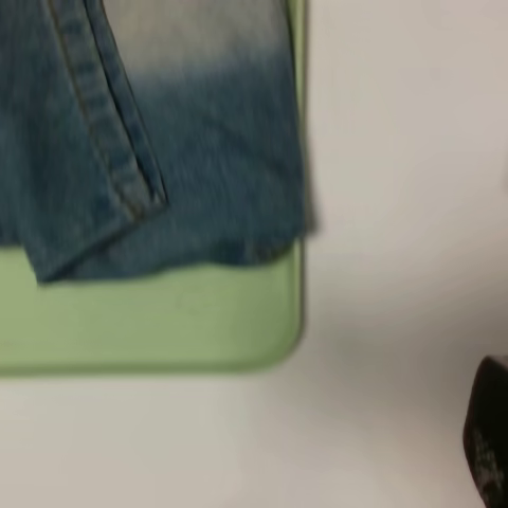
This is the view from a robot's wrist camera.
Need to know: does aligning with the tray seen at x=96, y=328 require a leftward move of the jaws? Write 1 for yes and 0 for no.

1

In 3D, how far are the fingertips from the shorts seen at x=128, y=138 in centimeters?

~22.4 centimeters

Along the approach direction, how far is the tray seen at x=96, y=328 past the fingertips in centimeters?

~21.9 centimeters

